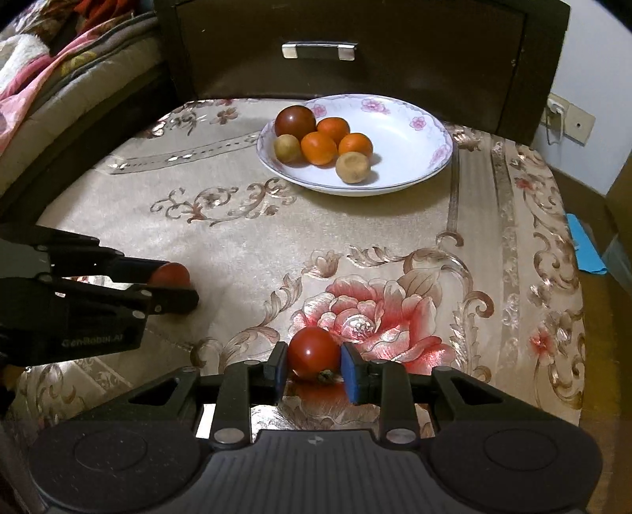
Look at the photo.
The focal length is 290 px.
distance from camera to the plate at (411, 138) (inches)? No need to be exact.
roughly 10 inches
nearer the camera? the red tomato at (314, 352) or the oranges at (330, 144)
the red tomato
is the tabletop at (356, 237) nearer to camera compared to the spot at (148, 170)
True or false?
true
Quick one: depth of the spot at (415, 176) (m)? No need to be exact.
roughly 0.23 meters
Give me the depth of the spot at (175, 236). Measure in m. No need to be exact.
roughly 0.24 meters
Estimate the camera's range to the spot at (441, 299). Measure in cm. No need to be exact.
roughly 18 centimeters
